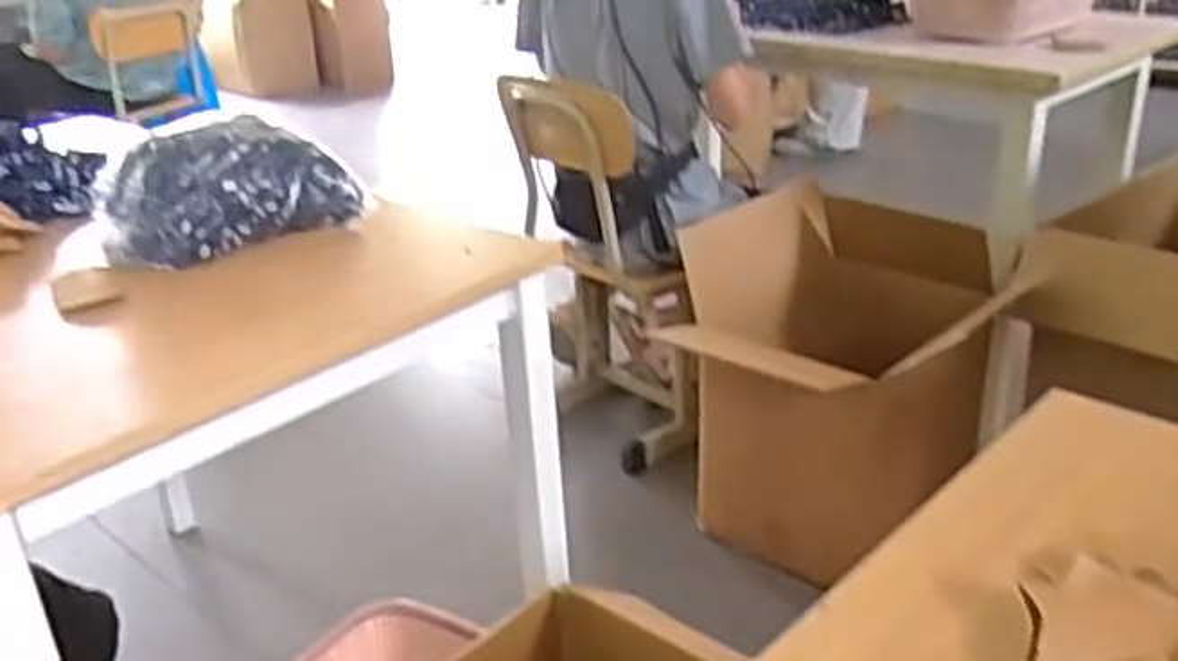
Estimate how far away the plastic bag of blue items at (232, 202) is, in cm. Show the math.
Edges: (104, 252), (361, 181)
Actual size ≈ 27.6 cm
Size in pixels = √((361 - 104)² + (252 - 181)²) = 267 px
Focal length ≈ 1080 px
Depth = focal length × actual size / size in pixels = 1080 × 27.6 / 267 = 111.6 cm
